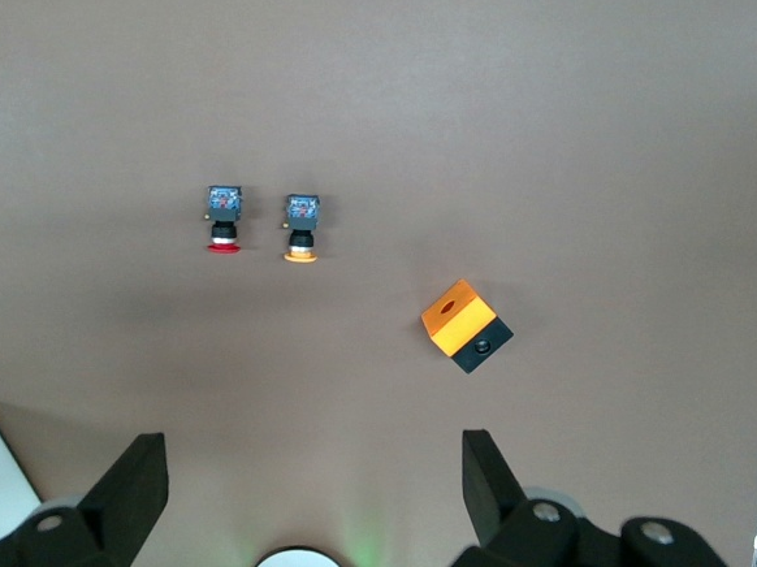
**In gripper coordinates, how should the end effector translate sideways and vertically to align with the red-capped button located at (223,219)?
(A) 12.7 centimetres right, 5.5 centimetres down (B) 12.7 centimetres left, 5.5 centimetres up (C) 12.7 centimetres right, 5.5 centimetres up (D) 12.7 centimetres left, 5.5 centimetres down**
(B)

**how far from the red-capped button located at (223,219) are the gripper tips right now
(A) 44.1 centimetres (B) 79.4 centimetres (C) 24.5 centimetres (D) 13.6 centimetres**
(A)

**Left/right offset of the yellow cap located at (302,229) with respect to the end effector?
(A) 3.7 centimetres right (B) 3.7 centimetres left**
(B)

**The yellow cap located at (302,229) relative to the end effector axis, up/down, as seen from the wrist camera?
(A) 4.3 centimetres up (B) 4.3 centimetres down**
(A)

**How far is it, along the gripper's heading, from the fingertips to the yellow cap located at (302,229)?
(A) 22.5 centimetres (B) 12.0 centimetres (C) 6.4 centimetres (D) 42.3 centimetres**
(D)

